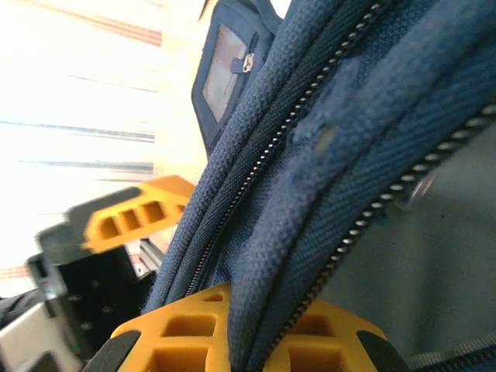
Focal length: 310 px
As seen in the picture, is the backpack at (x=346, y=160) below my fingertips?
no

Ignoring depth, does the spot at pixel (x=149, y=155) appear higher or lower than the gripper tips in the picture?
higher

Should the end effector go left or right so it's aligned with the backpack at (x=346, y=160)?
right

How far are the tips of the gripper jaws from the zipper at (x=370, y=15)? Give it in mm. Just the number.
79

